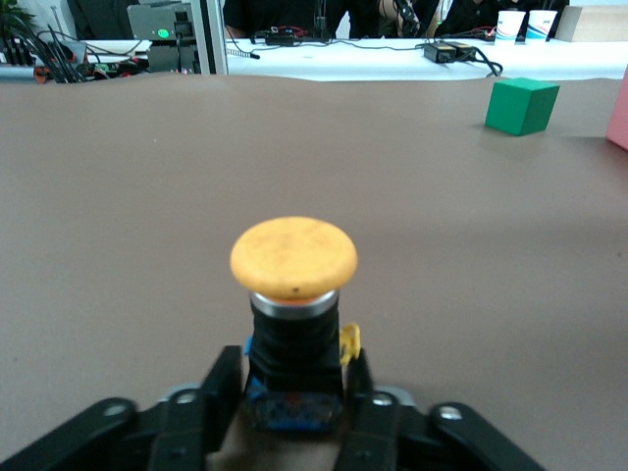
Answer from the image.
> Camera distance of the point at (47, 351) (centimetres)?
The camera is 17.4 cm from the point at (47, 351).
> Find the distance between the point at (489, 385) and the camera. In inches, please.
6.3 in.
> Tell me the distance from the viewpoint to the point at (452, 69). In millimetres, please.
791 mm, roughly.
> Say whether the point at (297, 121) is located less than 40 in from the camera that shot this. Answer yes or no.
Yes
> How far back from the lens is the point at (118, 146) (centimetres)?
Somewhere near 39.6 cm.
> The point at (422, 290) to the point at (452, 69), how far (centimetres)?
Roughly 73.3 cm.
